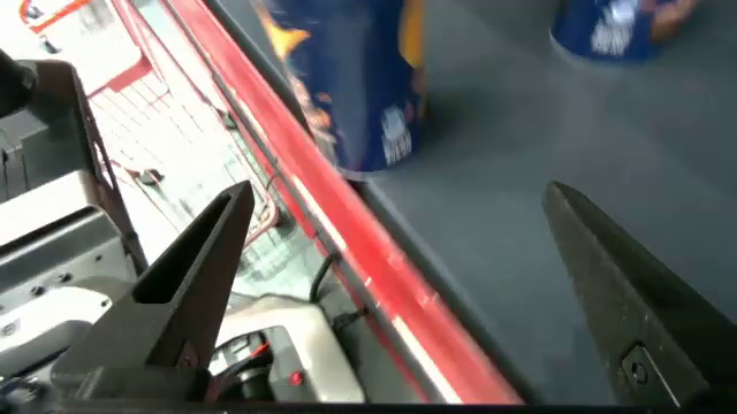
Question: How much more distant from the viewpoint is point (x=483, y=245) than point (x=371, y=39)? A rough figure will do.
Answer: The depth of point (x=483, y=245) exceeds that of point (x=371, y=39) by 5 centimetres.

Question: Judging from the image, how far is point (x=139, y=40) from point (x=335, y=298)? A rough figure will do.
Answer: distance from point (x=139, y=40) to point (x=335, y=298) is roughly 73 centimetres

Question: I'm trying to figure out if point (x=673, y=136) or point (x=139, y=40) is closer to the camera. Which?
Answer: Comparing how far point (x=673, y=136) and point (x=139, y=40) are from the camera, the nearer is point (x=673, y=136).

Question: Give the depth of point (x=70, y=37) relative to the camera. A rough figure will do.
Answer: Point (x=70, y=37) has a depth from the camera of 151 centimetres.

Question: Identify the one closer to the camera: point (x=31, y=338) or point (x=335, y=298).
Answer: Point (x=31, y=338) and point (x=335, y=298) differ in depth, and the closer of them is point (x=31, y=338).

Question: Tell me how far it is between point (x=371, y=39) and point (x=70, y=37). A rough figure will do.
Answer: Taking depth into account, point (x=371, y=39) and point (x=70, y=37) are 192 centimetres apart.

